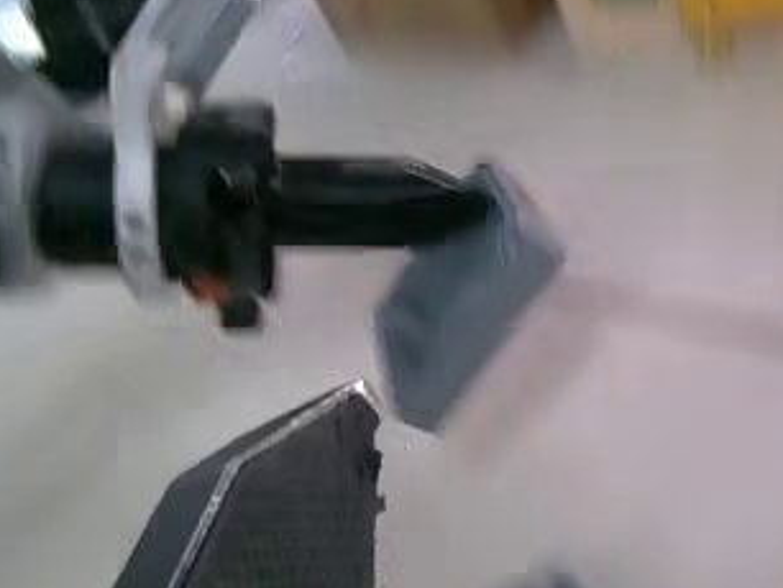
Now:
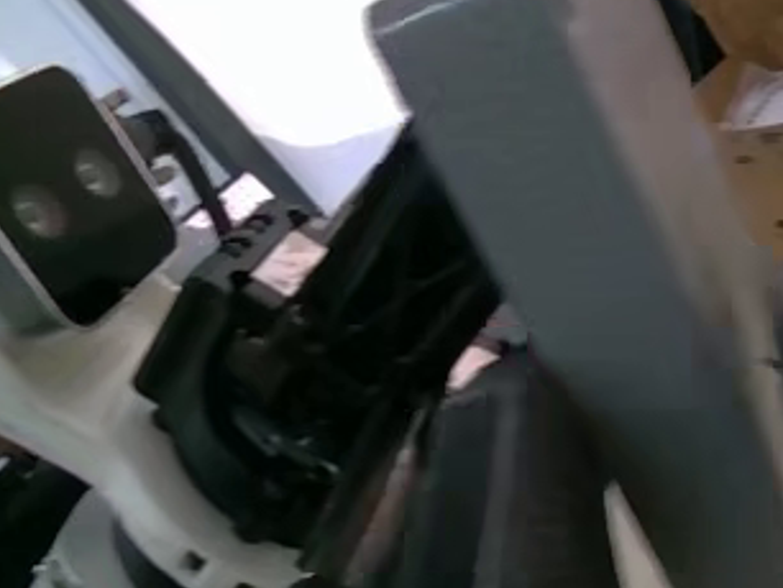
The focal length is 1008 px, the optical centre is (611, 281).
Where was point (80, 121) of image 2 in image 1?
out of view
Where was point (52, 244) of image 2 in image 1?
out of view
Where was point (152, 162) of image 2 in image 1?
out of view
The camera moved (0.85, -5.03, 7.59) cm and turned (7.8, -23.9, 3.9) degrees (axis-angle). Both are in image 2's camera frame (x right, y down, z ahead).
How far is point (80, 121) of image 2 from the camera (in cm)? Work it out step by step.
Same point in image 1: out of view, so can't triangulate
Depth by eye: about 15.8 cm
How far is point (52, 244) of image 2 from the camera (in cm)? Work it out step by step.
Same point in image 1: out of view, so can't triangulate
Depth by eye: about 15.1 cm
